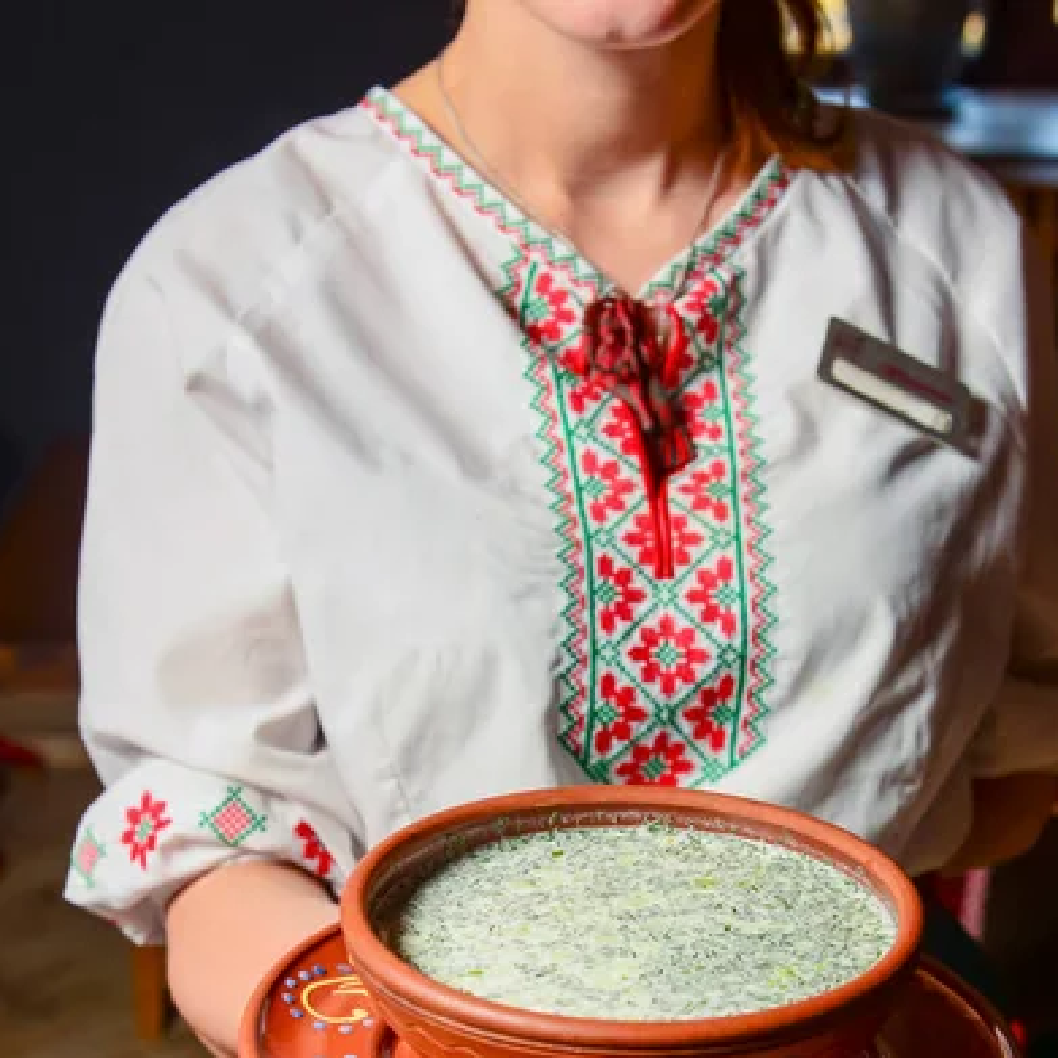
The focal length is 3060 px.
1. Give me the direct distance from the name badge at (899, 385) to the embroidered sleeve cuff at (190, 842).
~0.37 metres
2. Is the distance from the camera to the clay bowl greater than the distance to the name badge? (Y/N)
N
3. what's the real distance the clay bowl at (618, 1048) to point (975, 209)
~0.58 metres
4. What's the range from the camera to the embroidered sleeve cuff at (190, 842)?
~1.31 metres
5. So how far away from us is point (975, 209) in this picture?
~1.42 metres
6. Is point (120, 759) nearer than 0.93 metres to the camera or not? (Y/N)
N
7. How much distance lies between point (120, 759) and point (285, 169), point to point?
~0.27 metres
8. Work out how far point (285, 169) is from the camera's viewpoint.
~1.33 metres
